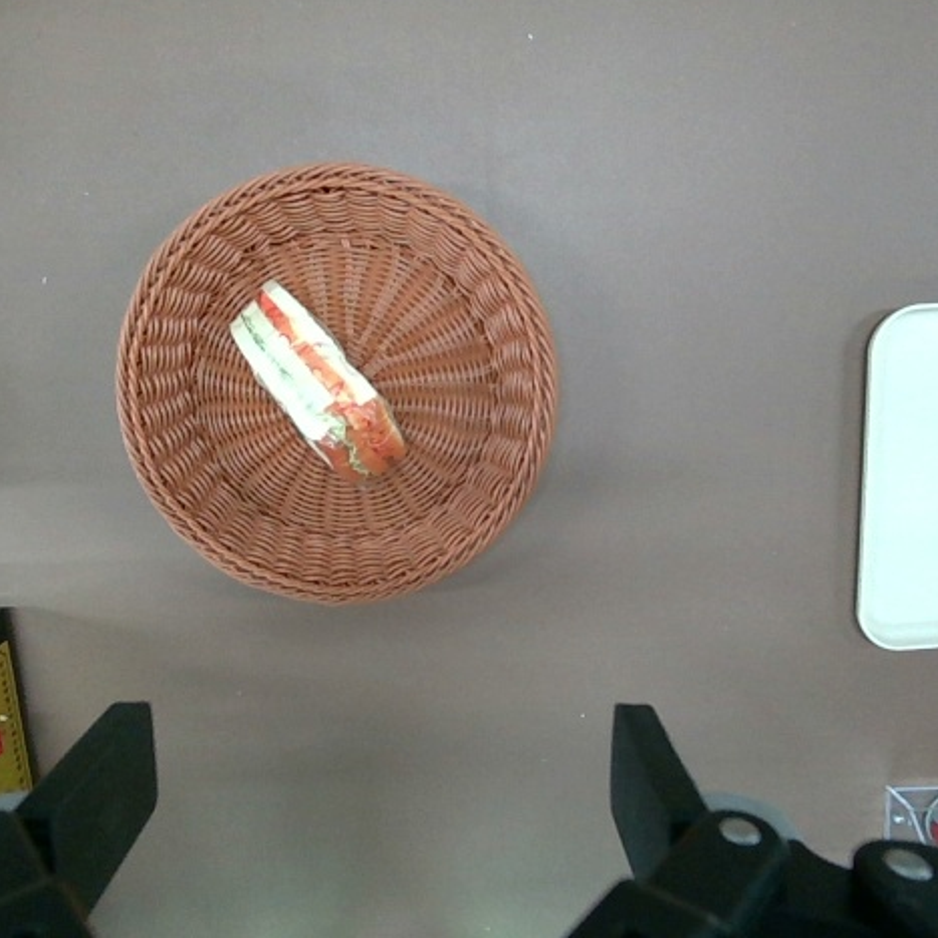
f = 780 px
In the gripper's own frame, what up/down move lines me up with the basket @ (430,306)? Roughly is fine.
4 in up

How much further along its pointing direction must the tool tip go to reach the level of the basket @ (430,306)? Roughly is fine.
about 16 in

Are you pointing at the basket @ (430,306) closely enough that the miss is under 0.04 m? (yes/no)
no

